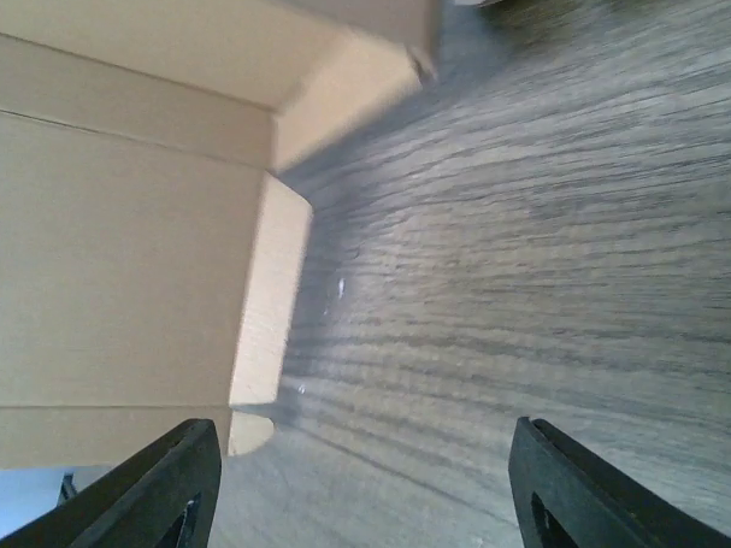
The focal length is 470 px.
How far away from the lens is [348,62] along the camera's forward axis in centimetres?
16.7

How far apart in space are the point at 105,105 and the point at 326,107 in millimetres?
99

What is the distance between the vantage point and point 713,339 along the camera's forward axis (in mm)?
132

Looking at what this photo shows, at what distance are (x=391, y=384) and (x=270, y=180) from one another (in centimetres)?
11.7

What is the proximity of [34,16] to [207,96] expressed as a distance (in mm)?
69

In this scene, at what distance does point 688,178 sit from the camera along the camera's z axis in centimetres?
14.6

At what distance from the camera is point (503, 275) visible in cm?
18.8

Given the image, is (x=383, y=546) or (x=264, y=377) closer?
(x=383, y=546)

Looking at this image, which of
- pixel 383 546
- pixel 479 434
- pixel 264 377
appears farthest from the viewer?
pixel 264 377

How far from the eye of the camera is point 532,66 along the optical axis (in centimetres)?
20.1

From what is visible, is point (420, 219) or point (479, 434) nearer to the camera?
point (479, 434)

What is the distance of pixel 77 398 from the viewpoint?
0.707 ft

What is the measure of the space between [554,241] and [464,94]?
0.094 metres

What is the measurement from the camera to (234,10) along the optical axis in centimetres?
15.6

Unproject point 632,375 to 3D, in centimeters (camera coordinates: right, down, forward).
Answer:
(8.3, 3.1, 14.5)

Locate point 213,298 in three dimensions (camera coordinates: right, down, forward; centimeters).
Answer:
(-7.7, 1.2, 23.7)

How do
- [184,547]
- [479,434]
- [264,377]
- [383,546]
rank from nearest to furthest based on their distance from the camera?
1. [184,547]
2. [479,434]
3. [383,546]
4. [264,377]

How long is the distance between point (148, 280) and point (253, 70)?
0.108 m

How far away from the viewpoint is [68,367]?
21.2 centimetres

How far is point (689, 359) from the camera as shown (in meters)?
0.136

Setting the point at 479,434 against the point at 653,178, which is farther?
the point at 479,434

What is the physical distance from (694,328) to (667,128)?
0.066 meters

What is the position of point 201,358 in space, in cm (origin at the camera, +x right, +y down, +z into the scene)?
(-8.4, 4.3, 23.9)
